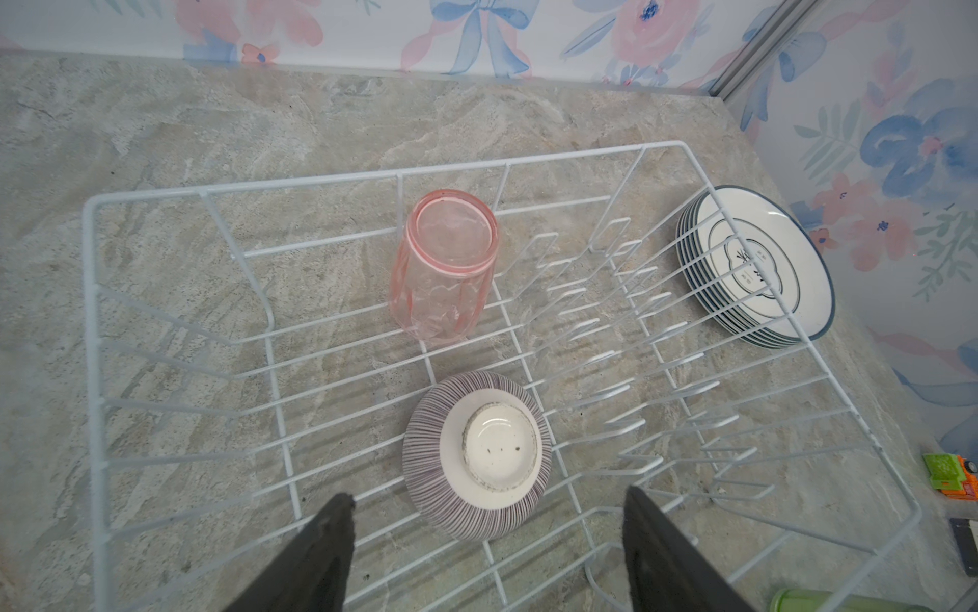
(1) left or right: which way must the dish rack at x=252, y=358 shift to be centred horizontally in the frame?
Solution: right
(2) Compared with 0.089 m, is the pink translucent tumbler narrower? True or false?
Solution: True
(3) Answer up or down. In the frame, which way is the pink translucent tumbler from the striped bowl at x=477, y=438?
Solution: up
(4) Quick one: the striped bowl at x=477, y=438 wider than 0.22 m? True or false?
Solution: False
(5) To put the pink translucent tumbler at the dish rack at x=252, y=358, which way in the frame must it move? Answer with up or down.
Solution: down
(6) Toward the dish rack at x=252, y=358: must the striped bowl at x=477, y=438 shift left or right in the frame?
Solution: left
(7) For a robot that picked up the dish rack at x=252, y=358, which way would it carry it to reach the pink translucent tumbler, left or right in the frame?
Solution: right
